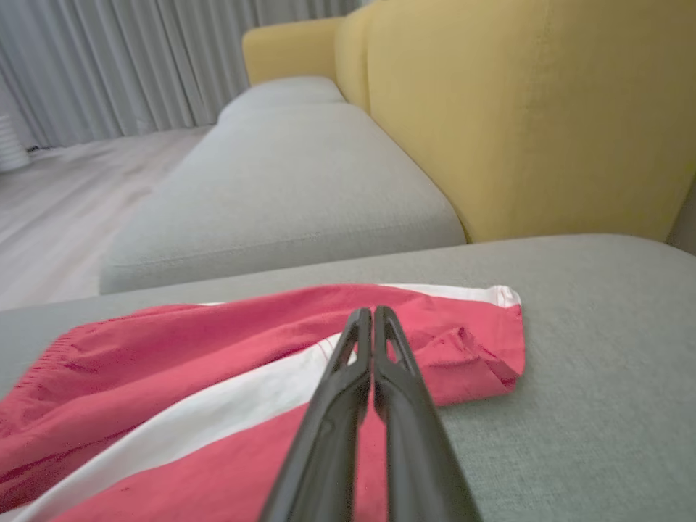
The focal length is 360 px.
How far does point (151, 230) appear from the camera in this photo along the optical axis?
1.809 ft

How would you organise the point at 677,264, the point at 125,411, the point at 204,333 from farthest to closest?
the point at 677,264 → the point at 204,333 → the point at 125,411

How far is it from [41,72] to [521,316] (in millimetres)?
4107

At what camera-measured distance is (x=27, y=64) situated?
298.7 centimetres

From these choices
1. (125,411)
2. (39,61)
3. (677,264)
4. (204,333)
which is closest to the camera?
(125,411)

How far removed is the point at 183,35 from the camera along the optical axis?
3042 millimetres

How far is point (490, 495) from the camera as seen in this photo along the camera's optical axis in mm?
155

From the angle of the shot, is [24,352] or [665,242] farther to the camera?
[665,242]

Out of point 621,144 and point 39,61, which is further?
point 39,61

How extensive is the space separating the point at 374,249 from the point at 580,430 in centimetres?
37.0

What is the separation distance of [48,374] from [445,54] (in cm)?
66.2

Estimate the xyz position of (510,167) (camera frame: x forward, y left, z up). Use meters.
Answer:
(0.469, -0.214, 0.123)

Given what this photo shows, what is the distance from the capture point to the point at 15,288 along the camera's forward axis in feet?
3.907

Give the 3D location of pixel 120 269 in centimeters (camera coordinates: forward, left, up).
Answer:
(51.4, 31.6, -1.2)

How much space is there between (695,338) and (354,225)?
392 millimetres

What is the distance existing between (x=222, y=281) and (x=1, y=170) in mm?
3270

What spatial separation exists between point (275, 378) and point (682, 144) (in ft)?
1.904

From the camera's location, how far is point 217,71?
10.481 ft

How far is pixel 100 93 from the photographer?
3163 mm

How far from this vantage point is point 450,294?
0.909 feet

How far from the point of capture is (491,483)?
0.159 metres

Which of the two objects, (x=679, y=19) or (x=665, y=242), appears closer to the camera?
(x=679, y=19)

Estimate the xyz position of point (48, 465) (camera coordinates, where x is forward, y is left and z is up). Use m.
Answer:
(0.162, 0.140, -0.095)
